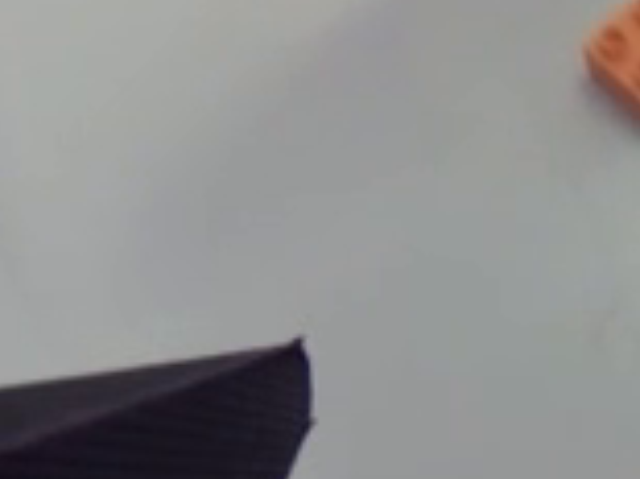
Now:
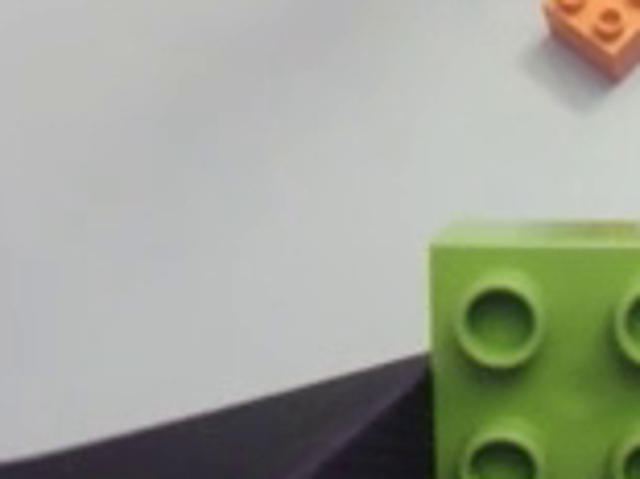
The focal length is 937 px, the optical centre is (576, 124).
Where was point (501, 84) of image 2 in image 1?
[538, 122]
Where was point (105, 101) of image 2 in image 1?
[137, 108]
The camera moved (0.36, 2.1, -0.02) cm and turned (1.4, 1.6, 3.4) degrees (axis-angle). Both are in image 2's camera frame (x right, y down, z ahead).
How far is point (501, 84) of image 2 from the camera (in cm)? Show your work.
Same point in image 1: (538, 122)
Lens distortion: small
With the camera's turn undone = (538, 122) rotated by (-1.4, -1.6, -3.4) degrees = (512, 148)
Parallax in y = 148 - 84 = 64 px
Pixels from centre = 148 - 124 = 24 px
Depth = (focal length × move down - pixels from centre × move ahead) / parallax = (937 × 2.1 - 24 × (-0.02)) / 64 = (1967.7 - (-0.48)) / 64 = 1968.18 / 64 = 30.8 cm
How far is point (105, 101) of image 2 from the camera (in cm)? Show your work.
Same point in image 1: (137, 108)
Lens distortion: too large to triangulate
Depth by eye ≈ 33.1 cm
